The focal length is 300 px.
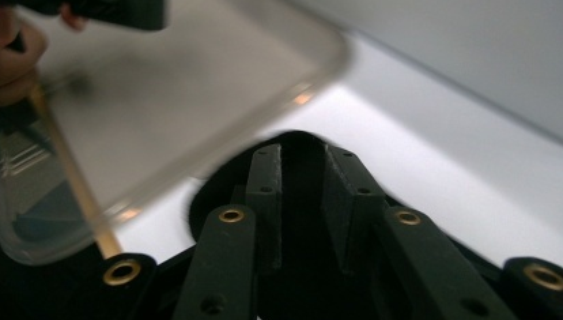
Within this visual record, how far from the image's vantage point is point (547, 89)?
134mm

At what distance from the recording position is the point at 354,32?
0.21 metres

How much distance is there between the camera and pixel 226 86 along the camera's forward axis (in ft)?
0.65

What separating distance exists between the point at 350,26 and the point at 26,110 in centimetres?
24.2

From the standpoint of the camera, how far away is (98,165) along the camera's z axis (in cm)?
17.6

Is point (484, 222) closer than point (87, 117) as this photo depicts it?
Yes

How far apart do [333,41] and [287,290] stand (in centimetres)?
16.6

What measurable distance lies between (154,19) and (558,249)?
7.80 inches

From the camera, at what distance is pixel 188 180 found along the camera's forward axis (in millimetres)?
162

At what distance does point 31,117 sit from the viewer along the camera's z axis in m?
0.21

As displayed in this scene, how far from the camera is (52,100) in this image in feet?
0.70

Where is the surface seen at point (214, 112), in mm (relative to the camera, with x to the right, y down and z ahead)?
(-42, -30, 186)

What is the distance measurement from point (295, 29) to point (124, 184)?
6.34 inches

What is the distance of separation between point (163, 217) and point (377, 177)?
0.11m

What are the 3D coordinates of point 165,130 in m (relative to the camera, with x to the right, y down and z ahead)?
(-0.072, -0.019, 0.183)

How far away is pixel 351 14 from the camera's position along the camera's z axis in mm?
201

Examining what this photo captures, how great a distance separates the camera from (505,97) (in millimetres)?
153

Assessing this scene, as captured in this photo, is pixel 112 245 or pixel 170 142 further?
pixel 170 142

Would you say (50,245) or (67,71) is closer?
(50,245)

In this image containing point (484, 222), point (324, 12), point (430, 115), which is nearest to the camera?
point (484, 222)

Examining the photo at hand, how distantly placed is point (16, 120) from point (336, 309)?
0.804 feet

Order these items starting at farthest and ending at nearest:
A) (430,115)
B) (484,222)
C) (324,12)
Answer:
(324,12)
(430,115)
(484,222)

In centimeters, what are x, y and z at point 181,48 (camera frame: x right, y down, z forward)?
(-7.7, -8.6, 22.7)
